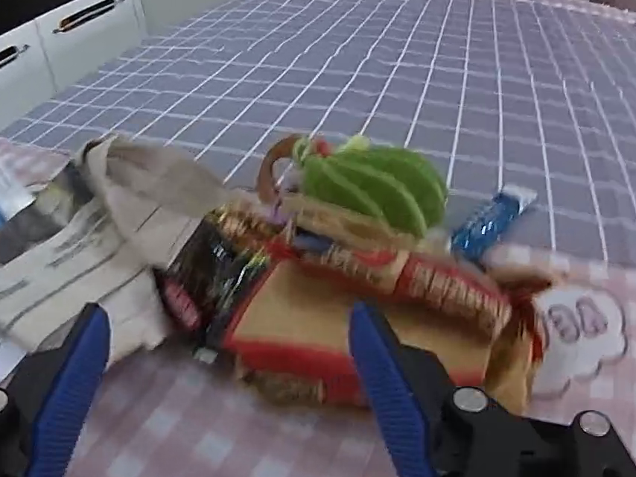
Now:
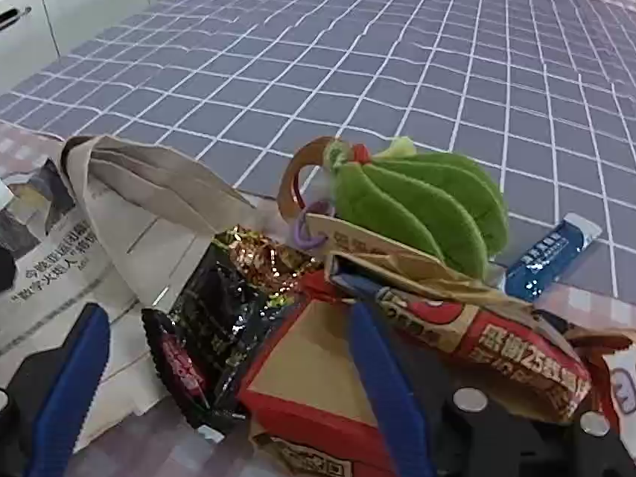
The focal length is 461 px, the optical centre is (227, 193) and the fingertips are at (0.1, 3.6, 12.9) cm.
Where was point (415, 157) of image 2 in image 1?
[368, 150]
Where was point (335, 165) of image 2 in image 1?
[302, 157]
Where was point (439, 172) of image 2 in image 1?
[385, 161]
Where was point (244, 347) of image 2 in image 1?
[231, 293]
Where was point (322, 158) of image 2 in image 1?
[292, 152]
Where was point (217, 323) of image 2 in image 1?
[209, 277]
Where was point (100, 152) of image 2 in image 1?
[114, 150]
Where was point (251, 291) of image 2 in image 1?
[235, 253]
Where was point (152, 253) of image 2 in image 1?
[156, 230]
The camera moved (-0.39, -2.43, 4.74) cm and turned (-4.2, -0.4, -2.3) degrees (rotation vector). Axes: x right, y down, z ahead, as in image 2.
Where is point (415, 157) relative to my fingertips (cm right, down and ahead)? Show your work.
Match in image 1: (368, 150)
Lens distortion: too large to triangulate
Estimated depth ≈ 18.4 cm
Right of the camera ≈ 8.0 cm
Down from the camera ≈ -1.5 cm
Offset = (right, down, depth) - fingertips = (8.0, -1.5, 18.4) - (0.1, 3.6, 12.9) = (7.9, -5.1, 5.5) cm
Between the fingers? no
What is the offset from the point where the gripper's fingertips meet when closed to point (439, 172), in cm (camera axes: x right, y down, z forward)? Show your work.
Match in image 1: (385, 161)
Lens distortion: too large to triangulate
Estimated depth ≈ 17.1 cm
Right of the camera ≈ 8.5 cm
Down from the camera ≈ -0.8 cm
Offset = (right, down, depth) - fingertips = (8.5, -0.8, 17.1) - (0.1, 3.6, 12.9) = (8.4, -4.4, 4.2) cm
Between the fingers? no
